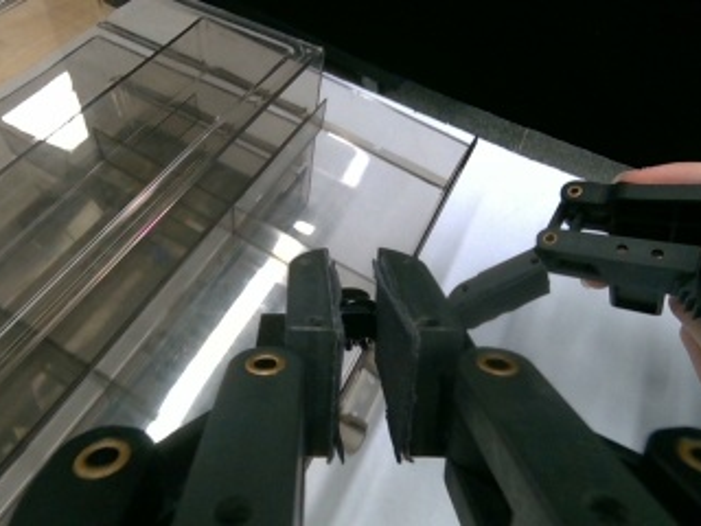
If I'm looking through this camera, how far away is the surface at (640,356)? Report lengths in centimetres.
26.3 cm, roughly.
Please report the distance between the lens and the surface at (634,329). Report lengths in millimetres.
Roughly 271 mm from the viewpoint.
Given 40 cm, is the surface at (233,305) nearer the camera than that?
Yes
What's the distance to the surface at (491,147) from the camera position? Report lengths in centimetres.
It's 33.2 cm away.
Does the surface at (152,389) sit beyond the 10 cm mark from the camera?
Yes
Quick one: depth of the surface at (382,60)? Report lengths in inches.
It's about 44.3 in away.
